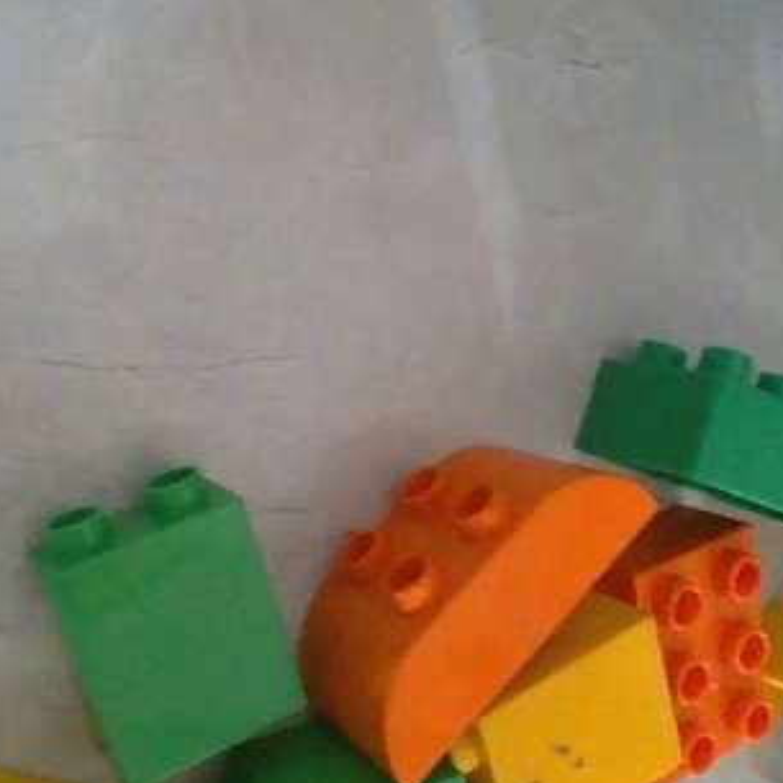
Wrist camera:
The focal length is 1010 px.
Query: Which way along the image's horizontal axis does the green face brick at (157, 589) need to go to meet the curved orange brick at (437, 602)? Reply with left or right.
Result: Right
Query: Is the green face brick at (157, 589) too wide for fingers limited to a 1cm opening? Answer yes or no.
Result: Yes
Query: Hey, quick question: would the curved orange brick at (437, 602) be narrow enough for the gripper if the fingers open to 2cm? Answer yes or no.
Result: No
